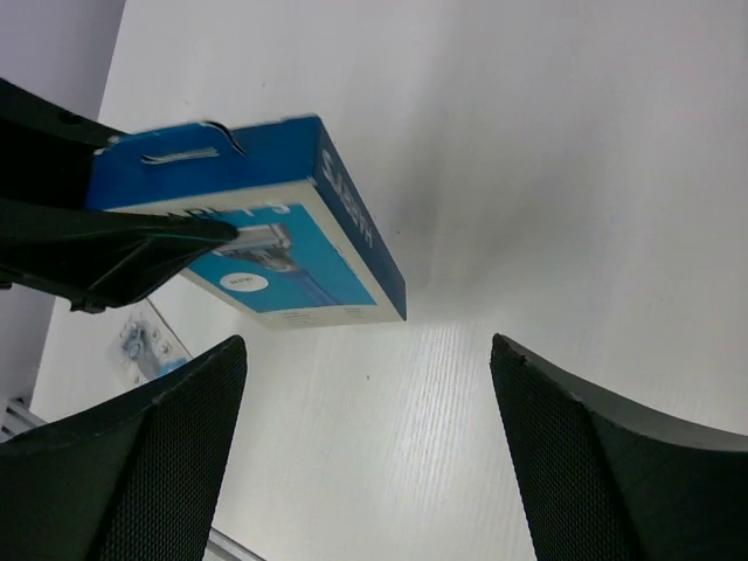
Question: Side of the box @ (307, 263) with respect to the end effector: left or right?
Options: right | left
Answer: left

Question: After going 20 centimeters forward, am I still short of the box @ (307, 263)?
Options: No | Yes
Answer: No

